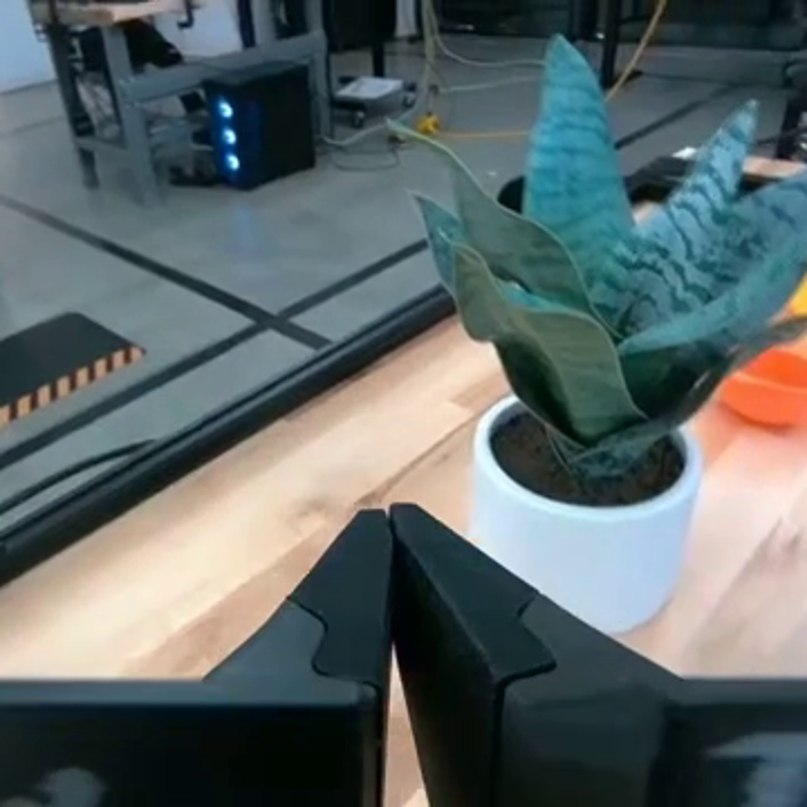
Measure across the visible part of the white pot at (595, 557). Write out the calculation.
Physical size ≈ 9.1 cm
Opposite edges: (474, 498), (688, 540)
Size in pixels = √((688 - 474)² + (540 - 498)²) = 218 px
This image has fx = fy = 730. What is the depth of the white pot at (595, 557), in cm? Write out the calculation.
Distance = focal length × physical size / size in pixels = 730 × 9.1 / 218 = 30.5 cm
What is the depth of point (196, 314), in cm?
237.9
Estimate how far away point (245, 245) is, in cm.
283.7
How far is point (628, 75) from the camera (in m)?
4.19
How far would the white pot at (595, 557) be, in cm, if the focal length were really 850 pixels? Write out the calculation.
Distance = focal length × physical size / size in pixels = 850 × 9.1 / 218 = 35.5 cm
